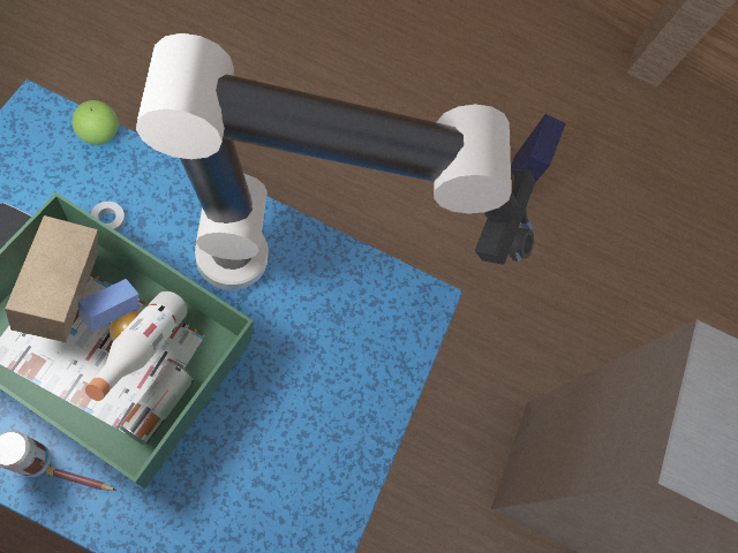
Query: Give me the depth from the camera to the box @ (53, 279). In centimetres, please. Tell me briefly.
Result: 96.4 centimetres or so.
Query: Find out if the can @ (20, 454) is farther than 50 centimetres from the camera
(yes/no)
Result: Yes.
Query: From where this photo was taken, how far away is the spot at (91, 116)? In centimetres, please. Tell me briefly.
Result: 119.8 centimetres, roughly.
